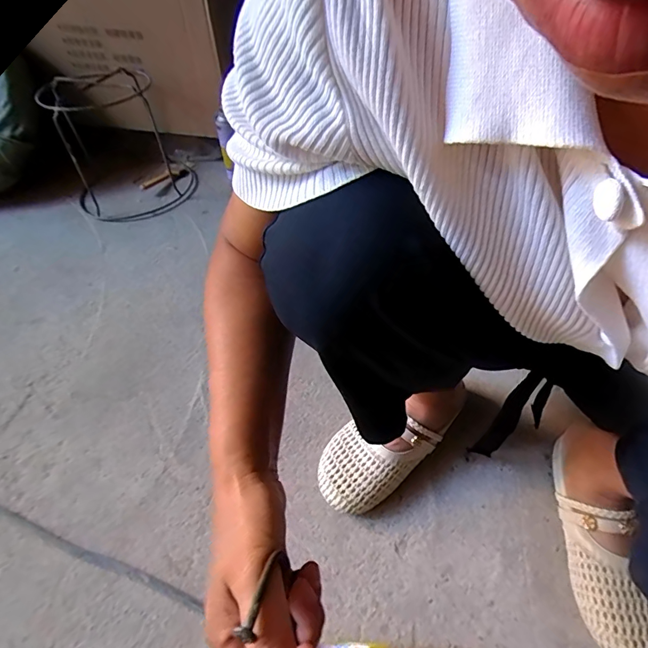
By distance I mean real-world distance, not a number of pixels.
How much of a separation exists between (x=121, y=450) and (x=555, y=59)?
2.098 ft

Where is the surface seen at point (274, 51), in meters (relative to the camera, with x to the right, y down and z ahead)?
(-0.022, -0.124, 0.191)

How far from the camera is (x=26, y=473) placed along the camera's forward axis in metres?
0.571

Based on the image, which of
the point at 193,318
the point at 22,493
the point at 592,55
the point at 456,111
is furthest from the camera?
the point at 193,318

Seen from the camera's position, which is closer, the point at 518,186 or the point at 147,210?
the point at 518,186

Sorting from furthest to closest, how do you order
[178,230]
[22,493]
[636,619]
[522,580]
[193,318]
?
[178,230] → [193,318] → [22,493] → [522,580] → [636,619]

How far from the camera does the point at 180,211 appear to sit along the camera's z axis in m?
0.994

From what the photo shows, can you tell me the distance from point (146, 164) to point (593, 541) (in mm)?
1282

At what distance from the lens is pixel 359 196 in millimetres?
206

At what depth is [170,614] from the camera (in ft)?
1.531

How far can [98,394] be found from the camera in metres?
0.660

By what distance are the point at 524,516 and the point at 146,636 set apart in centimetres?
46.0

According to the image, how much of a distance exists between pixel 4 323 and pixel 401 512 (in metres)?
0.730

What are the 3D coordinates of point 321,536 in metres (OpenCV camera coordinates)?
(-0.003, 0.263, 0.520)

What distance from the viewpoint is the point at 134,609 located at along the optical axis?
1.534 ft

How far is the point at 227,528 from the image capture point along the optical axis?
9.57 inches

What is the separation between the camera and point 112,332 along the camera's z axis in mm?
738

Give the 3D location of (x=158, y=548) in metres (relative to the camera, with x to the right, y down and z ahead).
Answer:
(-0.202, 0.273, 0.512)

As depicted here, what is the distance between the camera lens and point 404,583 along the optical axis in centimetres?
48.7

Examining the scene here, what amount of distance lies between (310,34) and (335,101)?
0.088ft

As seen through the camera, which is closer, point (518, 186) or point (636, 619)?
point (518, 186)

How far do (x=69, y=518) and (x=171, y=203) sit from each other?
0.714 m

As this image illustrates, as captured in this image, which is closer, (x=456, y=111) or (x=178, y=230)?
(x=456, y=111)
